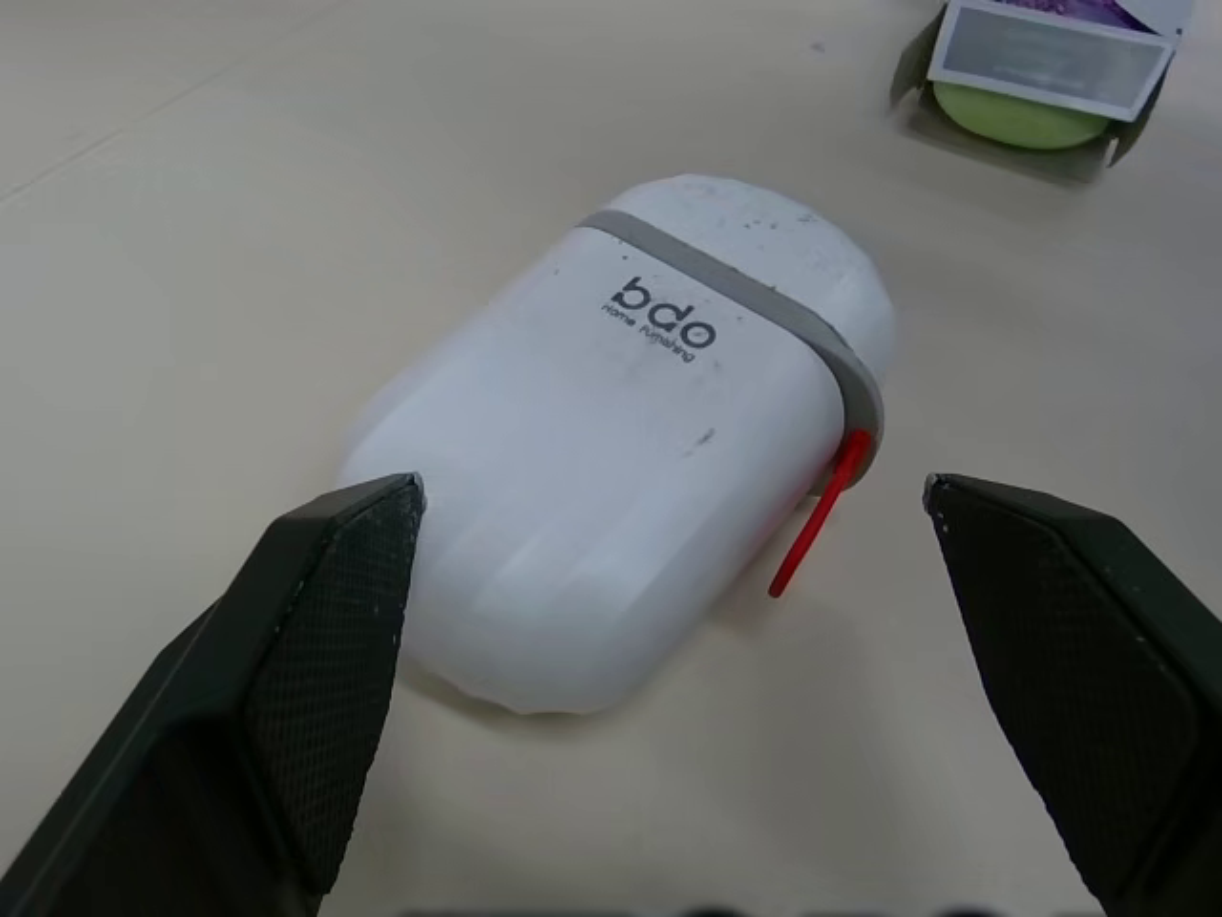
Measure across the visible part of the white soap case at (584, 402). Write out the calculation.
Physical size ≈ 6.1 cm
Edges: (489, 307), (746, 564)
Apparent size = √((746 - 489)² + (564 - 307)²) = 363 px
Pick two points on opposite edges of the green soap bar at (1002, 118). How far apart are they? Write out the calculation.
Physical size ≈ 4.4 cm
Edges: (939, 105), (1092, 138)
Apparent size = √((1092 - 939)² + (138 - 105)²) = 157 px
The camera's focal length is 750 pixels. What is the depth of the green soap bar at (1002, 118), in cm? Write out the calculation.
Depth = focal length · physical size / apparent size = 750 · 4.4 / 157 = 21.0 cm
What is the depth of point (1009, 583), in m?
0.08
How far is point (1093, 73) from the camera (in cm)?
20.1
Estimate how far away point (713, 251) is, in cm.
13.3
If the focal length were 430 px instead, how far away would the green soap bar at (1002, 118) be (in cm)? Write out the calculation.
Depth = focal length · physical size / apparent size = 430 · 4.4 / 157 = 12.1 cm
